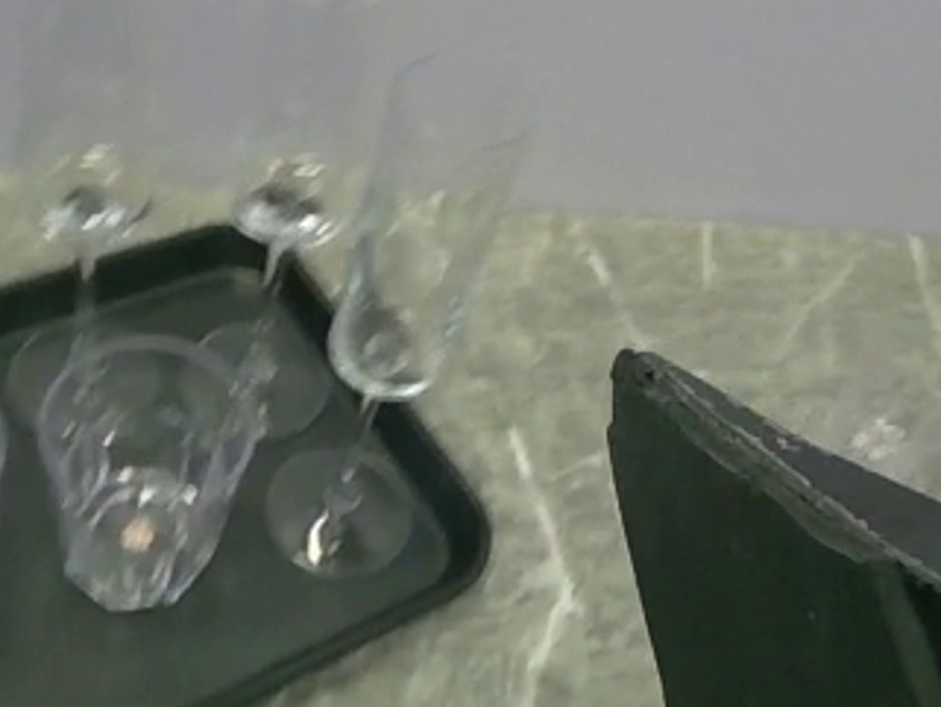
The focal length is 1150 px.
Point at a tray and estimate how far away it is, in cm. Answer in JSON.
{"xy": [57, 693], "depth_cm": 45.6}
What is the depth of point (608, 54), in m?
0.64
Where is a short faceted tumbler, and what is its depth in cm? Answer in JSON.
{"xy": [142, 473], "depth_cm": 51.4}
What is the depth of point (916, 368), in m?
0.67
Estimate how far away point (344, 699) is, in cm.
47.4
